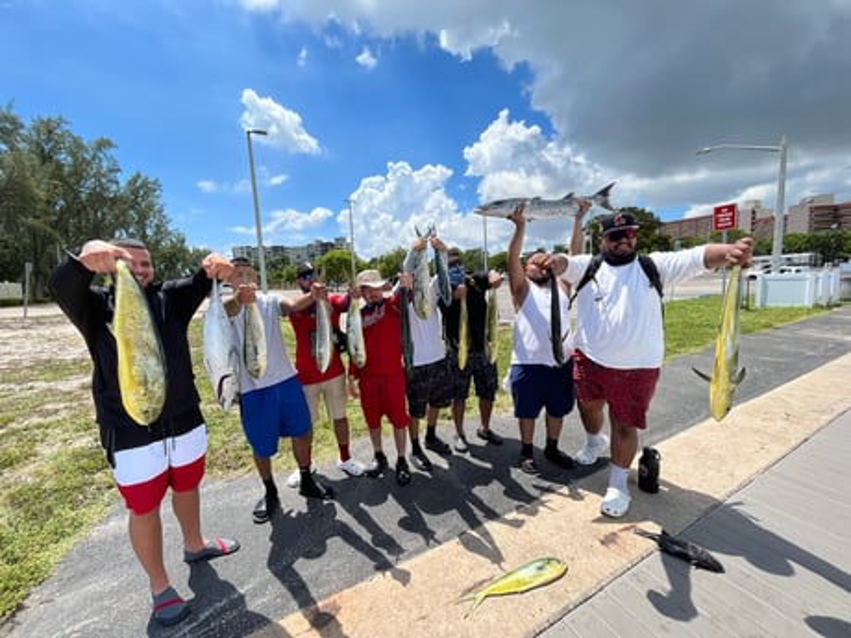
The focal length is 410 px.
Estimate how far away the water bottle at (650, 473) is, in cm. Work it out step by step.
Edges: (650, 446), (648, 493)
Physical span ≈ 38.6 cm
Apparent span = √((650 − 648)² + (493 − 446)²) = 47 px
Distance = focal length × physical span ÷ apparent span = 410 × 38.6 ÷ 47 = 336.7 cm
